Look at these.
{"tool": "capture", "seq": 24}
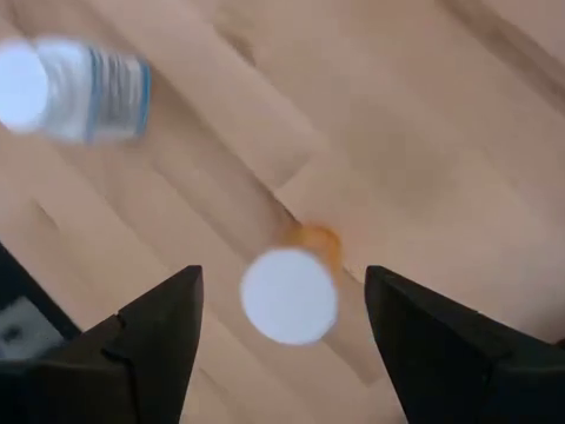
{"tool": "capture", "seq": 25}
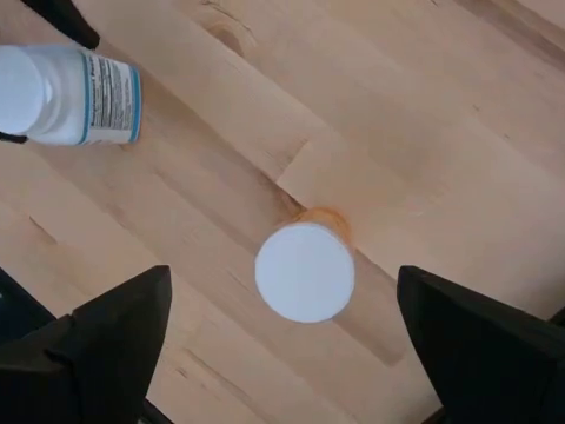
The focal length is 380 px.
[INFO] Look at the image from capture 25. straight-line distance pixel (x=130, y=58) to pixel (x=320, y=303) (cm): 19
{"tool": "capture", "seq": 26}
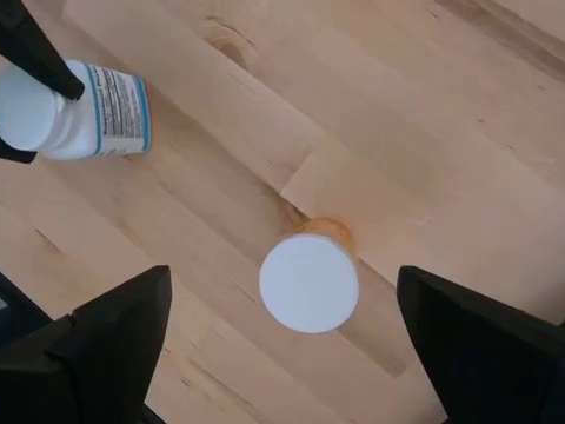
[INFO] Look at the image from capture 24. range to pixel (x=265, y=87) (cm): 22
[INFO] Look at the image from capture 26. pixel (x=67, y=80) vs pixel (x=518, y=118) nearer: pixel (x=67, y=80)
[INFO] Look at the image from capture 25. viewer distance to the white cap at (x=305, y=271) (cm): 17
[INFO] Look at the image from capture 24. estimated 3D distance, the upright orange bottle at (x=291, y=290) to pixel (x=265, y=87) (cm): 12
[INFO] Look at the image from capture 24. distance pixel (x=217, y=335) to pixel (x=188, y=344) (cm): 19
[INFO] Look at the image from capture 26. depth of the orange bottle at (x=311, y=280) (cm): 17
